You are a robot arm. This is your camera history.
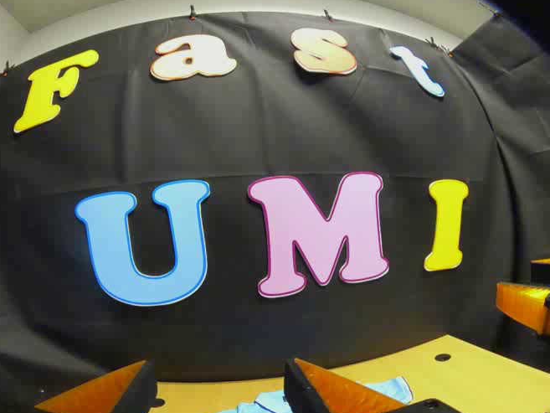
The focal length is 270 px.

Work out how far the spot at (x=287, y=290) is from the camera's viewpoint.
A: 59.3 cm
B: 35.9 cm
A
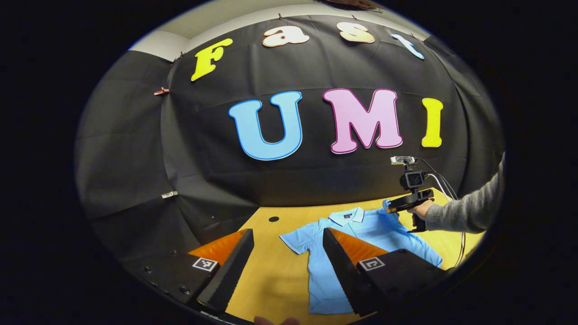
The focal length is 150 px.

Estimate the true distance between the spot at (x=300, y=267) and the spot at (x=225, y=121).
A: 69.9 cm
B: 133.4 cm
A
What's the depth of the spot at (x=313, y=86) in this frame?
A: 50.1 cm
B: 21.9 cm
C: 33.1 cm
A
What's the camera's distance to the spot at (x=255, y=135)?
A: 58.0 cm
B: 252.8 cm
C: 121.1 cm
A
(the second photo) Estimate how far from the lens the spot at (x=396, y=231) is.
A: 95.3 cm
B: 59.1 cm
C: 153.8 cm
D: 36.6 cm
D
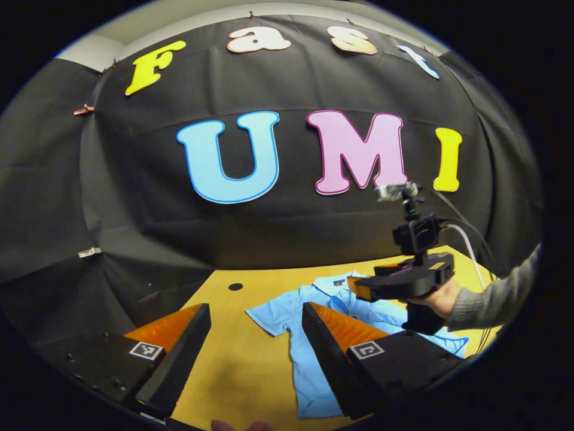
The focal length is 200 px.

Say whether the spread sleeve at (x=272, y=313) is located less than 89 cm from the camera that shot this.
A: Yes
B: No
A
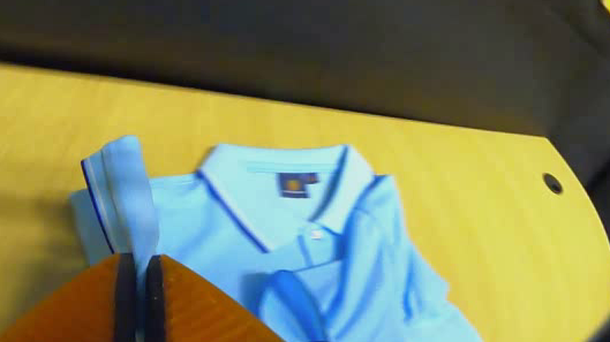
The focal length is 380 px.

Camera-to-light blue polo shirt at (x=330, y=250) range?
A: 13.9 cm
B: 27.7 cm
B
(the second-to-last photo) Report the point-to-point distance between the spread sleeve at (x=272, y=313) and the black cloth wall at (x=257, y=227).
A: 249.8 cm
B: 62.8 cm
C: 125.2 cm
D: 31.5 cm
D
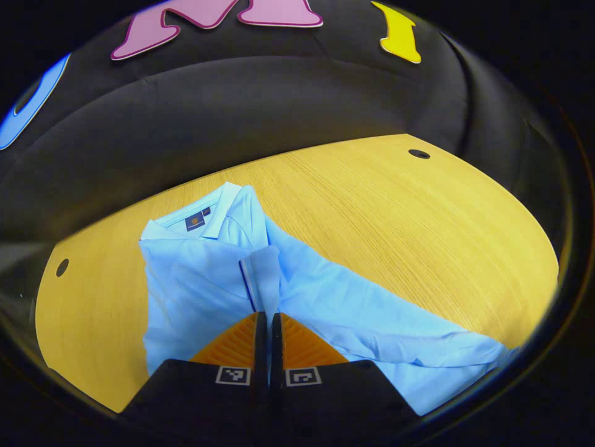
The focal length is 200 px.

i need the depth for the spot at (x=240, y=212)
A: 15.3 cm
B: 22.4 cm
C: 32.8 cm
B
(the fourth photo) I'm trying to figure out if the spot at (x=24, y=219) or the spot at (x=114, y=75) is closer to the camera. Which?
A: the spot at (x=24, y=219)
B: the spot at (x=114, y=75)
A
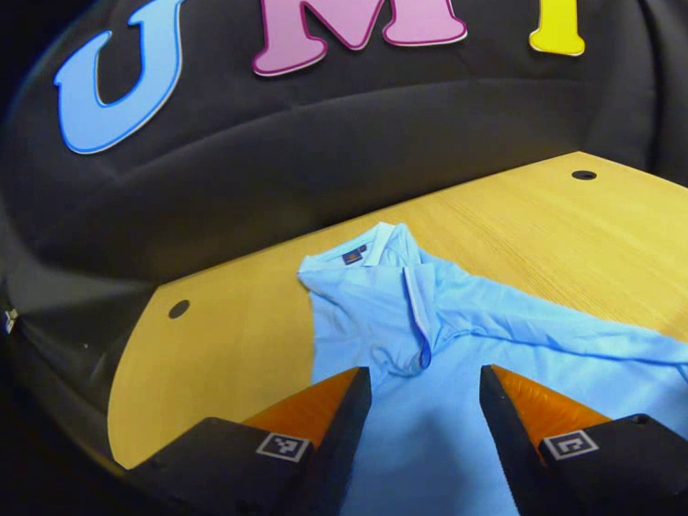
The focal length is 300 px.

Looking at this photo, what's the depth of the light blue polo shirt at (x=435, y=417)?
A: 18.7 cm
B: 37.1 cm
A
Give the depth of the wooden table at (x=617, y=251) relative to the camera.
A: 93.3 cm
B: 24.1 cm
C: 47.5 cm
B
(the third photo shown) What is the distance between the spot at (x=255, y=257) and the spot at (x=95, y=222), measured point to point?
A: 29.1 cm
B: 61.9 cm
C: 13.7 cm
B
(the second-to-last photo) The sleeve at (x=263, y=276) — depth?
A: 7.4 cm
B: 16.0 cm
B
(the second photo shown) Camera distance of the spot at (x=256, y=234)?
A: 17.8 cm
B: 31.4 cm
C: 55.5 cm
C
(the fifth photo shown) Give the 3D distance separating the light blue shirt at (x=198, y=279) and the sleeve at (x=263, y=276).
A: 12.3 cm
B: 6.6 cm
B
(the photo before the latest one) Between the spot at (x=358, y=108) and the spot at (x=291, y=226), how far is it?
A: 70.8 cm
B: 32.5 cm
B
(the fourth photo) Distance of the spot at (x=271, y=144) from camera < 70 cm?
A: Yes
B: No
A
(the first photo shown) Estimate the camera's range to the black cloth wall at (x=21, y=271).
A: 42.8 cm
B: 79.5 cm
A
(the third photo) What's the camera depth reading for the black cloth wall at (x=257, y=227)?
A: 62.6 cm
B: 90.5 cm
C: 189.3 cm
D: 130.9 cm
A
